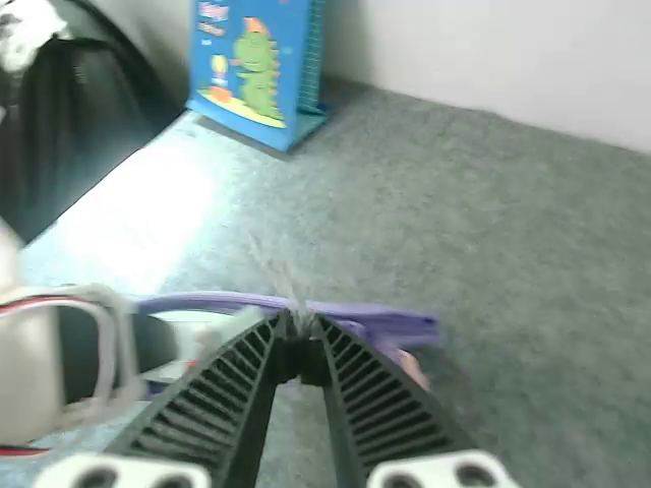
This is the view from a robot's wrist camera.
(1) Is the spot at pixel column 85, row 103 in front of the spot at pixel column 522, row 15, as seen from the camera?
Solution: no
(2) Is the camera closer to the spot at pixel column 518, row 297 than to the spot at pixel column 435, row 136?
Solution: yes
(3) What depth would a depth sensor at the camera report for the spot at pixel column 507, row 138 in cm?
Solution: about 46.3 cm
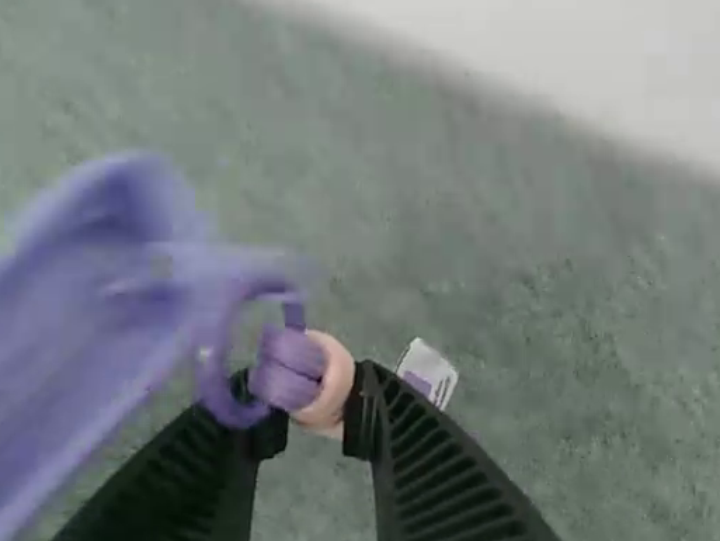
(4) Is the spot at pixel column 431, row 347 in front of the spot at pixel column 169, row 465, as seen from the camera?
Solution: no
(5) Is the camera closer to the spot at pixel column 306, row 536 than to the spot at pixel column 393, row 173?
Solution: yes
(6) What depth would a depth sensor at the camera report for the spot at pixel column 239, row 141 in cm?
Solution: about 30.9 cm
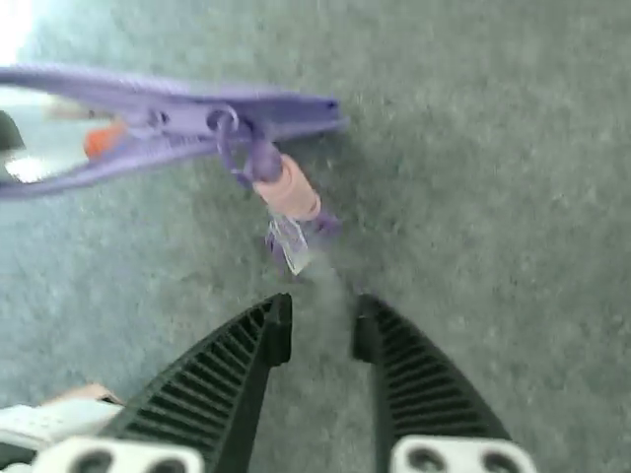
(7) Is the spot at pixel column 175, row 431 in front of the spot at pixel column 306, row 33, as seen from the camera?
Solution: yes
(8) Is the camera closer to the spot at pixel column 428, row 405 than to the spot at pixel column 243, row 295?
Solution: yes
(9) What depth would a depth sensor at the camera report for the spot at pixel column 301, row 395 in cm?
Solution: about 28.9 cm
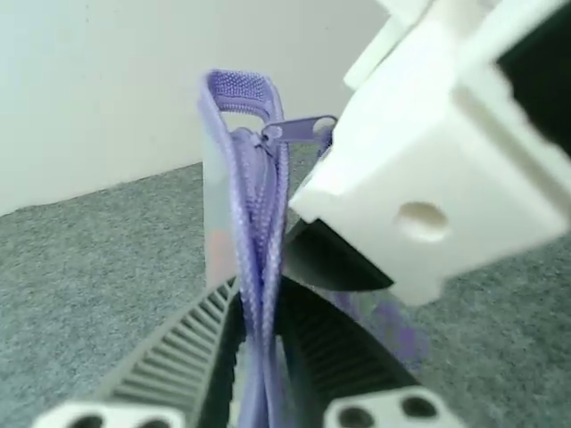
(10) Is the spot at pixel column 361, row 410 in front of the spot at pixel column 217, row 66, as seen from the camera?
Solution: yes
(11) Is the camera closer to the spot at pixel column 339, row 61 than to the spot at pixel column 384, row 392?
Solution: no
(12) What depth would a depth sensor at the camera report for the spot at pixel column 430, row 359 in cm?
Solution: about 29.2 cm
